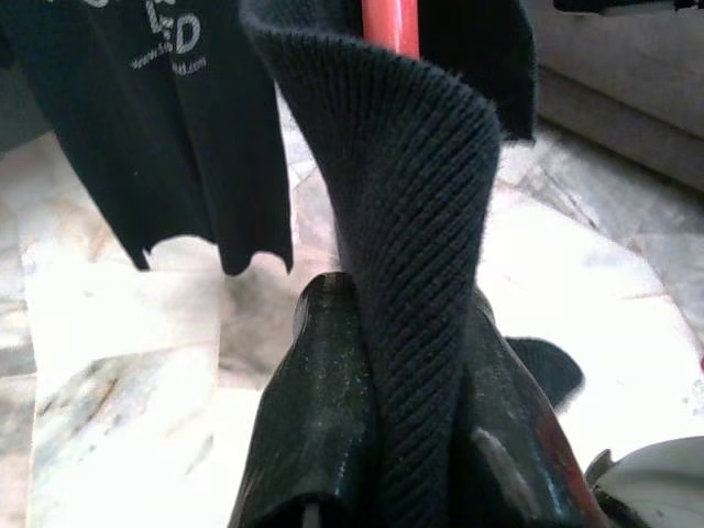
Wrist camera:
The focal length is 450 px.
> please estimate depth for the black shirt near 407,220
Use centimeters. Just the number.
5.6
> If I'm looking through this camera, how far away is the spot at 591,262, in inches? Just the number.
39.4
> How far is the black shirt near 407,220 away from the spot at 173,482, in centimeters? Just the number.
84.1
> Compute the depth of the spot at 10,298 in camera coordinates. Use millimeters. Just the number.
956
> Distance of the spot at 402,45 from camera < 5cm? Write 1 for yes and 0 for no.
0
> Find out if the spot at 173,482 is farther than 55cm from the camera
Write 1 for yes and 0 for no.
1
